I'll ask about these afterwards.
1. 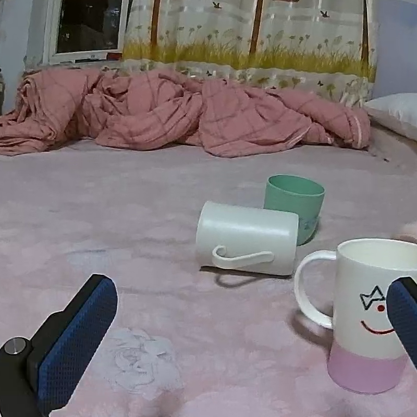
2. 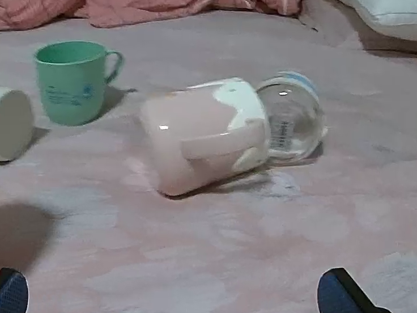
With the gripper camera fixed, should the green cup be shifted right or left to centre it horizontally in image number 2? Right.
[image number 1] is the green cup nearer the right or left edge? Right.
